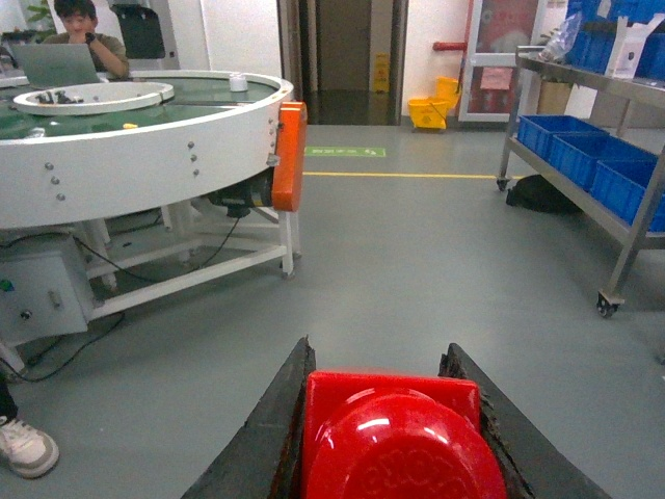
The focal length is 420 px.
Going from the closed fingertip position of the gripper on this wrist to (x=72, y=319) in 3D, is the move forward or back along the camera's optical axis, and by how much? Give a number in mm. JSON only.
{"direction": "forward", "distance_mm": 1314}

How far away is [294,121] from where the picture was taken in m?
1.617

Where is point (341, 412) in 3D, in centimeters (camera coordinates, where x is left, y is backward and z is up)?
(-0.1, -7.1, -2.6)

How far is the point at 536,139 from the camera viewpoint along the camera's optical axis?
2.487m

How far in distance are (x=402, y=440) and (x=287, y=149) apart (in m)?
1.650

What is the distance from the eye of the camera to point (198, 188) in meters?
1.359

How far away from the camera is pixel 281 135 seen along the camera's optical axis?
1631 mm

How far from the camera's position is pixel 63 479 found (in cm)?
116.0

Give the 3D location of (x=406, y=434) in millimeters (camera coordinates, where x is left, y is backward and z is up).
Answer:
(-10, -62, -26)

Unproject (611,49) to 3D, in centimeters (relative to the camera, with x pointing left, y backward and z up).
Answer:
(-126.0, -190.0, 97.4)

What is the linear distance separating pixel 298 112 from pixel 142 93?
3.050ft

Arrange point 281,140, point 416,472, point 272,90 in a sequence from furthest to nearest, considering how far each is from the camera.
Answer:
point 272,90
point 281,140
point 416,472

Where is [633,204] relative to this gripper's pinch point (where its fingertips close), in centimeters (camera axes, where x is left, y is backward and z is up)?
(-116.6, -154.1, 24.7)

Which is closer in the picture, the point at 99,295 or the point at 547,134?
the point at 99,295

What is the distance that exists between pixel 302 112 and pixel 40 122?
3.085ft

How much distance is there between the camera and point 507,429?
0.231ft

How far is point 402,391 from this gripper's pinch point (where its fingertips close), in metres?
0.030

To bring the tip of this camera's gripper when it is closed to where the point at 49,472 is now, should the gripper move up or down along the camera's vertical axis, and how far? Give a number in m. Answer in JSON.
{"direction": "down", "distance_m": 0.576}

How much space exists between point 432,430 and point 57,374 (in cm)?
180.9

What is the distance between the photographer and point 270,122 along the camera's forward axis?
1569 mm

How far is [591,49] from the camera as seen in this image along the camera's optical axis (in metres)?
2.084

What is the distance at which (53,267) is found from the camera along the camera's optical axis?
51.68 inches

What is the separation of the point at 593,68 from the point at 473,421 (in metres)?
2.554

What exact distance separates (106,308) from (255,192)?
0.708 m

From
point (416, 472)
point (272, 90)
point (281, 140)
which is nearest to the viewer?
point (416, 472)

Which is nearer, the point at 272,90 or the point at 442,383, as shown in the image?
the point at 442,383
